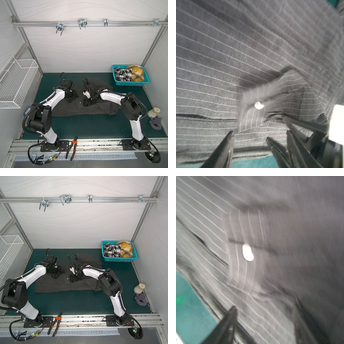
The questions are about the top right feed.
Input: Report the depth value at the cuff at (272, 95).
Output: 19.5cm
Input: fingertips to the white button at (259, 105) under 4cm?
Output: no
Input: right of the claw: the cuff at (272, 95)?
Output: yes
